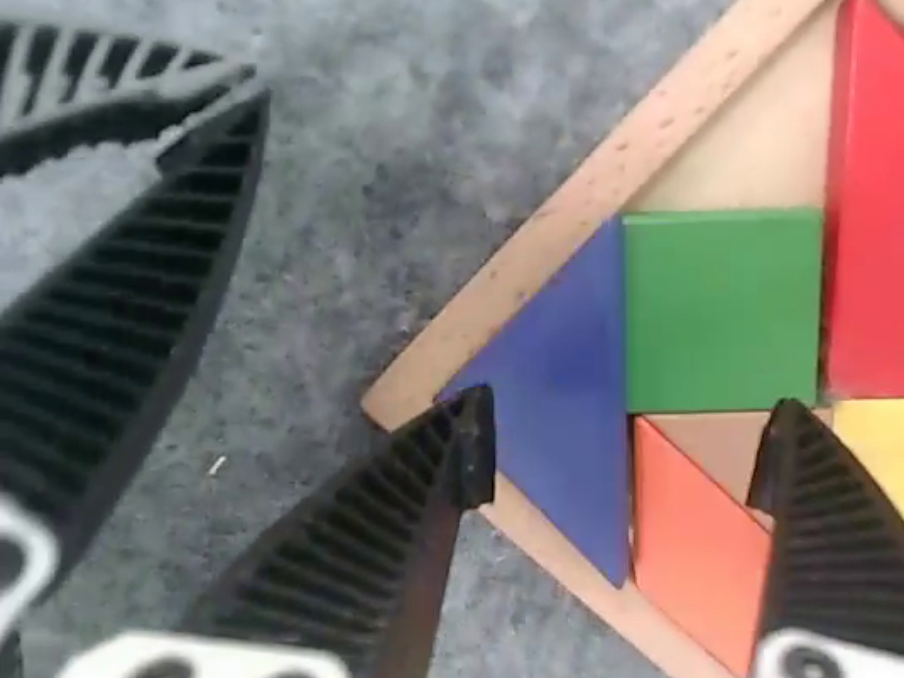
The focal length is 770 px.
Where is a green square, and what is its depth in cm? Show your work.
Location: (722, 308)
Endpoints: (722, 212), (726, 409)
Span in the image = √((726 − 722)² + (409 − 212)²) = 197 px
Real span ≈ 3.6 cm
Depth = focal length × real span ÷ span in the image = 770 × 3.6 ÷ 197 = 14.1 cm
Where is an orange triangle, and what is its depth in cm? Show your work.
Location: (691, 555)
Endpoints: (646, 597), (733, 500)
Span in the image = √((733 − 646)² + (597 − 500)²) = 130 px
Real span ≈ 2.5 cm
Depth = focal length × real span ÷ span in the image = 770 × 2.5 ÷ 130 = 14.8 cm
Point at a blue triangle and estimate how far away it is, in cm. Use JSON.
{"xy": [565, 396], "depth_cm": 13.9}
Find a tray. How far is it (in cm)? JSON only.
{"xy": [676, 124], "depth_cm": 13.2}
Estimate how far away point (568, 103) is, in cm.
13.7
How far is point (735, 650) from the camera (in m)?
0.149
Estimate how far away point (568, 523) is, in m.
0.144
